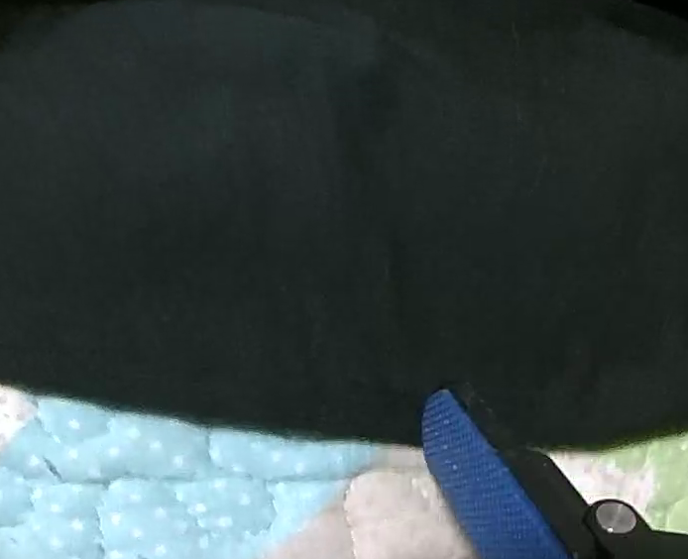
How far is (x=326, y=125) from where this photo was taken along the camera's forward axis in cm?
16.5

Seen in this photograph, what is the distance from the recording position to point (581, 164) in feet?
0.60

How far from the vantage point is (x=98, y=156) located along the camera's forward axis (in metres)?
0.15

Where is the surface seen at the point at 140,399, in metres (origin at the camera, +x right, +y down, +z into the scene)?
(-0.045, 0.028, 0.133)

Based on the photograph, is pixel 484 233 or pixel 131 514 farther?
pixel 484 233

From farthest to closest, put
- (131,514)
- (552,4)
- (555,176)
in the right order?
(552,4), (555,176), (131,514)

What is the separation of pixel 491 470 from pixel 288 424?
0.181 feet

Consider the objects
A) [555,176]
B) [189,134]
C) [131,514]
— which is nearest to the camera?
[131,514]

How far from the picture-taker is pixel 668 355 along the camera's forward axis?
0.542 ft

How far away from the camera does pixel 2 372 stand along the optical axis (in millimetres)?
126

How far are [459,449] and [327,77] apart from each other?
0.360ft

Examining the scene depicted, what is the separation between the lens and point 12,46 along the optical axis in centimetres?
14.9

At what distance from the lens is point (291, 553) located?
0.13 meters

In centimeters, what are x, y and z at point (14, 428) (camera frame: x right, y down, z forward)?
(-7.5, 3.8, 12.6)

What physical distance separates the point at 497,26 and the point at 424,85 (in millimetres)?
46

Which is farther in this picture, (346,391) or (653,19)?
(653,19)

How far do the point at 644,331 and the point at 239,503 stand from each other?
0.12 m

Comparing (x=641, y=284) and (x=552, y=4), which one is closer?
(x=641, y=284)

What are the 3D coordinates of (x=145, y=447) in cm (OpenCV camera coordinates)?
(-4.4, 4.0, 13.3)

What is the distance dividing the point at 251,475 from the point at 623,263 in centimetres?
12.1

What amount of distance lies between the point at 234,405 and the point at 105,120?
0.08 metres

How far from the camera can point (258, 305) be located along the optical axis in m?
0.14

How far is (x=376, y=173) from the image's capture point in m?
0.16
